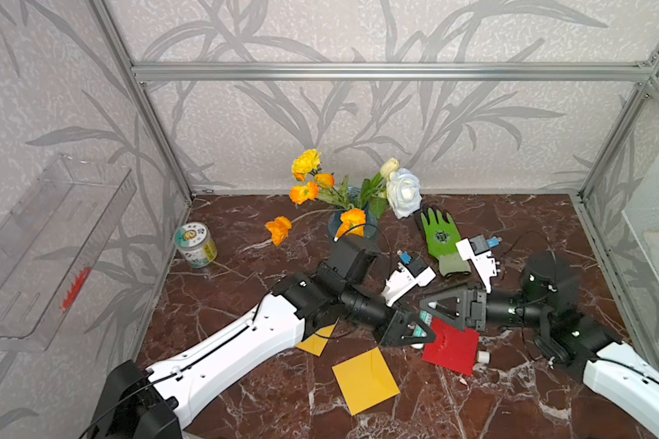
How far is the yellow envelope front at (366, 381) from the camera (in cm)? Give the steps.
Edges: (342, 391), (391, 371)
Actual span ≈ 11.2 cm
Span in the image = √((391 - 342)² + (391 - 371)²) = 53 px
Focal length ≈ 420 px
Depth = focal length · actual span / span in the image = 420 · 11.2 / 53 = 88.8 cm
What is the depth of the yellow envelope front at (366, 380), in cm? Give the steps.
Edges: (356, 356), (376, 404)
Actual span ≈ 10.7 cm
Span in the image = √((376 - 356)² + (404 - 356)²) = 52 px
Depth = focal length · actual span / span in the image = 420 · 10.7 / 52 = 86.4 cm
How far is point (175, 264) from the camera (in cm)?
108.6
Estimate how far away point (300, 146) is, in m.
1.153
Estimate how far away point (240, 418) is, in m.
0.835
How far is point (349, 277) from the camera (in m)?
0.614
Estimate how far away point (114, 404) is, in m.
0.426
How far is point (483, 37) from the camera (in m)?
0.928
